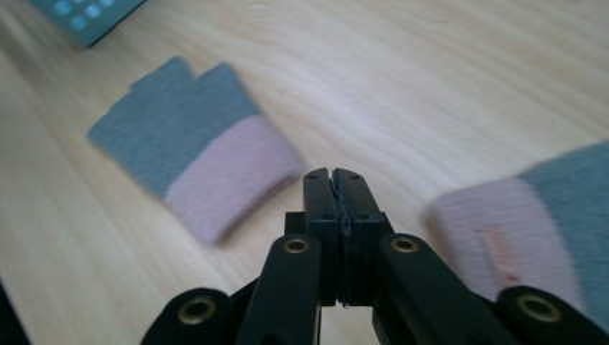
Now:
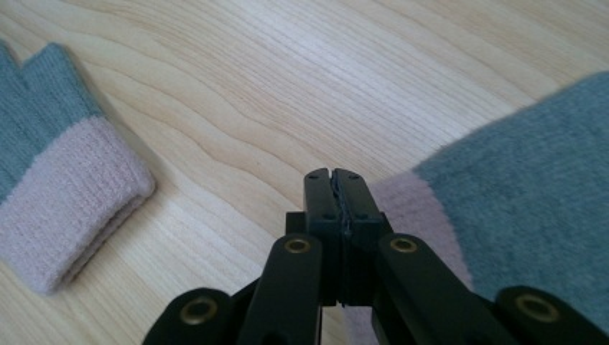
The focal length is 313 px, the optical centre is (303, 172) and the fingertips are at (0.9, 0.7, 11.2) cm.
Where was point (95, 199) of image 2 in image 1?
[260, 173]
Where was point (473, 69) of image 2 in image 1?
[563, 108]
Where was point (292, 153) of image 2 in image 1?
[411, 158]
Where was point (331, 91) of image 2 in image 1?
[445, 115]
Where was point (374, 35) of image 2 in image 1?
[479, 77]
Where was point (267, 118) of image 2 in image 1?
[392, 131]
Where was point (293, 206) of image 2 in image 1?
[412, 198]
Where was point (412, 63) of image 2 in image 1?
[512, 100]
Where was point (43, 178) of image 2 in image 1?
[219, 156]
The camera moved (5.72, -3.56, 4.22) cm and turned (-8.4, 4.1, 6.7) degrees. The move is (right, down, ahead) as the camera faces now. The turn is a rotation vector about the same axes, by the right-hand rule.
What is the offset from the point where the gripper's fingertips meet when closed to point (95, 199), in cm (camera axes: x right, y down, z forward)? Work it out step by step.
Same point in image 1: (260, 173)
Lens distortion: small
Without the rotation = (260, 173) rotated by (8.4, -4.1, -6.7) degrees = (234, 133)
Disparity in x = 234 - 95 = 139 px
Pixels from centre = 234 - 303 = -69 px
Depth = (focal length * move right - pixels from centre * move ahead) / disparity = (313 * 5.72 - (-69) * 4.22) / 139 = (1790.36 - (-291.18)) / 139 = 2081.54 / 139 = 15.0 cm
Right of the camera = (x - centre x) * depth / focal length = (95 - 303) * 15.0 / 313 = -10.0 cm
Down from the camera = (y - centre y) * depth / focal length = (199 - 172) * 15.0 / 313 = 1.3 cm
From the fingertips = (right, down, depth) - fingertips = (-10.0, 1.3, 15.0) - (0.9, 0.7, 11.2) = (-10.9, 0.6, 3.8) cm
Would closing now pinch that exact spot? no
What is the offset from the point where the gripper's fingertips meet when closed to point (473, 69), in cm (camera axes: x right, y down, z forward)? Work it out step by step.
Same point in image 1: (563, 108)
Lens distortion: small
Without the rotation = (563, 108) rotated by (8.4, -4.1, -6.7) degrees = (527, 34)
Disparity in x = 527 - 473 = 54 px
Pixels from centre = 527 - 303 = 224 px
Depth = (focal length * move right - pixels from centre * move ahead) / disparity = (313 * 5.72 - 224 * 4.22) / 54 = (1790.36 - 945.28) / 54 = 845.08 / 54 = 15.6 cm
Right of the camera = (x - centre x) * depth / focal length = (473 - 303) * 15.6 / 313 = 8.5 cm
Down from the camera = (y - centre y) * depth / focal length = (69 - 172) * 15.6 / 313 = -5.1 cm
From the fingertips = (right, down, depth) - fingertips = (8.5, -5.1, 15.6) - (0.9, 0.7, 11.2) = (7.6, -5.8, 4.4) cm
Would closing now pinch that exact spot? no
